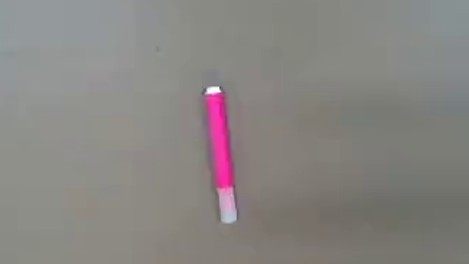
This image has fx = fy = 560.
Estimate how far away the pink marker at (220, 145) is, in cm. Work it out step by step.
Physical span ~ 13.4 cm
Edges: (214, 86), (229, 222)
Apparent span = sqrt((229 - 214)**2 + (222 - 86)**2) = 137 px
Distance = focal length * physical span / apparent span = 560 * 13.4 / 137 = 54.8 cm
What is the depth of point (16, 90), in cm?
53.3
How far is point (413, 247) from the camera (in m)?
0.57
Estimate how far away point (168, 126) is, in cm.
54.1
